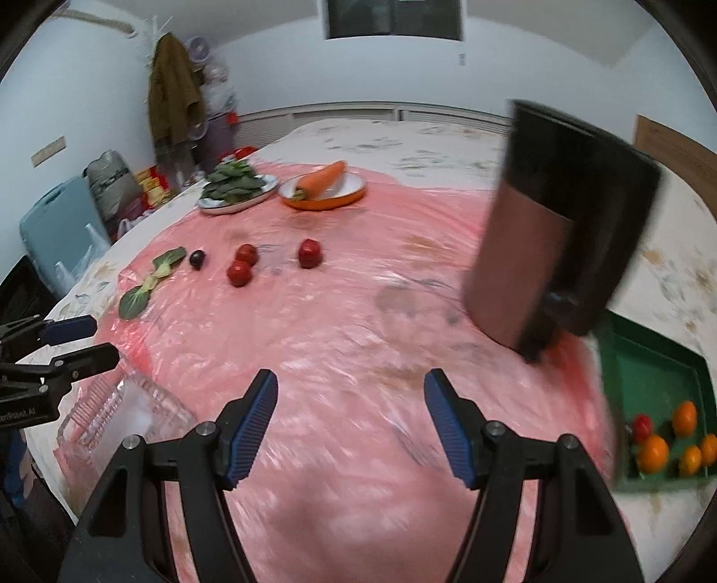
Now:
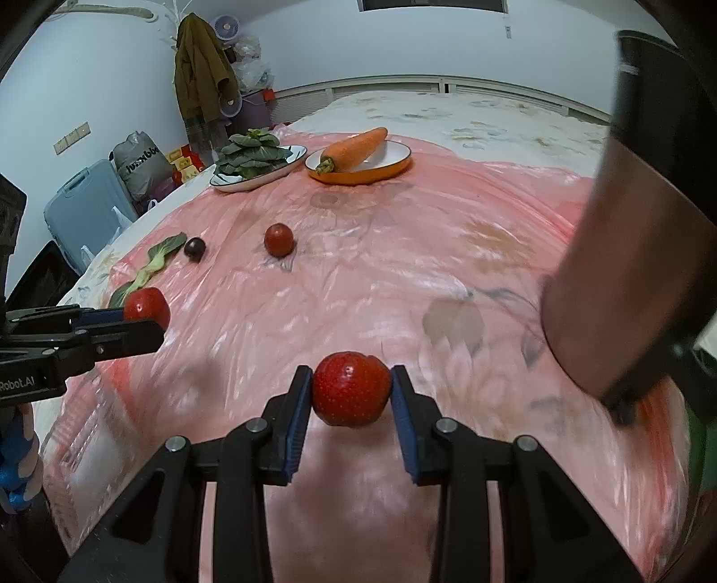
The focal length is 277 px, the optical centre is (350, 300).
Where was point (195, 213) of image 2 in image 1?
[188, 231]
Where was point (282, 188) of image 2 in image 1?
[262, 212]
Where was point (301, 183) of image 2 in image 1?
[277, 209]
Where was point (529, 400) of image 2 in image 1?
[451, 344]
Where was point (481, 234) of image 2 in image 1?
[417, 244]
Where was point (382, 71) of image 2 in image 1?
[341, 98]
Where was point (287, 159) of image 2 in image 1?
[263, 188]
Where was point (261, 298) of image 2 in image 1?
[260, 292]
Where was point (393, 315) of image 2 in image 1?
[354, 297]
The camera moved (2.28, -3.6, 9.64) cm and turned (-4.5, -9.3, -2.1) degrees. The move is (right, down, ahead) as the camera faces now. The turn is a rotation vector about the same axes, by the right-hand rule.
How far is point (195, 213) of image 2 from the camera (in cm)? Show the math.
Same point in image 1: (188, 231)
Lens distortion: too large to triangulate
Estimated depth ≈ 37.3 cm
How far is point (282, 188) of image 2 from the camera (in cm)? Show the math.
Same point in image 1: (262, 212)
Lens distortion: too large to triangulate
Estimated depth ≈ 37.4 cm
